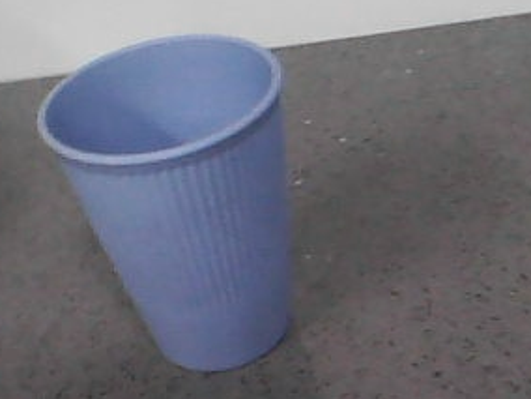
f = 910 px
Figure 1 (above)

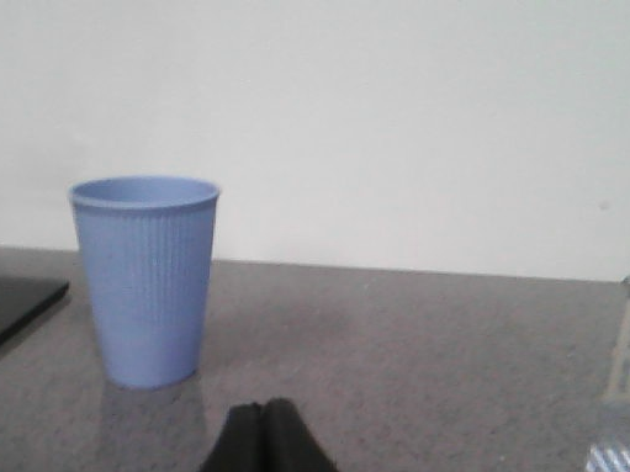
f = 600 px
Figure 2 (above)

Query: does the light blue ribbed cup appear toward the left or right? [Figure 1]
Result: left
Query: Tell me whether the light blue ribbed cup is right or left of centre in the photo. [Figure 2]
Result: left
